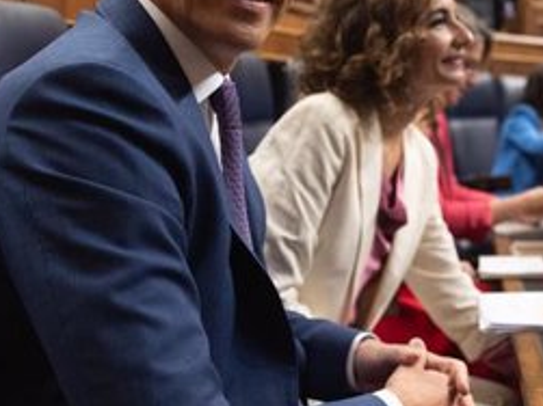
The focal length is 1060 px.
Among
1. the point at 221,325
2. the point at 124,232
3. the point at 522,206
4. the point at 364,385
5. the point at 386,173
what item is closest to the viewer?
the point at 124,232

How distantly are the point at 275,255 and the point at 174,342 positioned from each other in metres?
0.77

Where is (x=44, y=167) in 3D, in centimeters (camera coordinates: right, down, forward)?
(-16, -3, 78)

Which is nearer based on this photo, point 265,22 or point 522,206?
point 265,22

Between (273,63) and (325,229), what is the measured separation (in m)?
2.94

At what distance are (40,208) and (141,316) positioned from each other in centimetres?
11

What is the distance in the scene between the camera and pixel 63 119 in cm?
80

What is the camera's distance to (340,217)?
1581 mm

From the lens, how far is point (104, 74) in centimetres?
81

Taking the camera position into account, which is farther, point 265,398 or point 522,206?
point 522,206

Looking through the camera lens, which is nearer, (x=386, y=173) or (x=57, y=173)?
(x=57, y=173)

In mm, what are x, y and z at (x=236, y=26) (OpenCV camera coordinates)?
(-30, -158, 956)

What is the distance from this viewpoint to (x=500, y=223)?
2486 millimetres

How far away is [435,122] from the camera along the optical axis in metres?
2.64

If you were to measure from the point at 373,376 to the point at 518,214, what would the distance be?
4.44 ft

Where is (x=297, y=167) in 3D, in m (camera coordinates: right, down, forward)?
(0.04, -0.05, 1.56)

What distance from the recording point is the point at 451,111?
5.10 metres

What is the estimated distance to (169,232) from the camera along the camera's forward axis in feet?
2.65

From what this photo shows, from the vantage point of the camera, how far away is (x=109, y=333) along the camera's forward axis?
0.75 metres

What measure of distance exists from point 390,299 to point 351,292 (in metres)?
0.14

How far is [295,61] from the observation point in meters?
1.83

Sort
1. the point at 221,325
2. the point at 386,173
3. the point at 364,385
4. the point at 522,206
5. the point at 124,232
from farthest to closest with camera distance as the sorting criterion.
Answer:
the point at 522,206 > the point at 386,173 > the point at 364,385 > the point at 221,325 > the point at 124,232

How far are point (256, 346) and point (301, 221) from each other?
60cm
